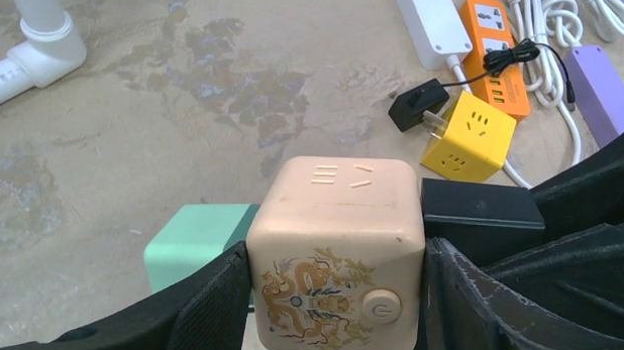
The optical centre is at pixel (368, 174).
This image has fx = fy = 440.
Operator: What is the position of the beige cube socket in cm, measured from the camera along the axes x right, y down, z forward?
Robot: (-1.0, 1.8, 13.2)
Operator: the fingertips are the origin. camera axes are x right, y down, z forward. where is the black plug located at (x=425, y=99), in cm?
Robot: (6.2, -9.5, 26.1)
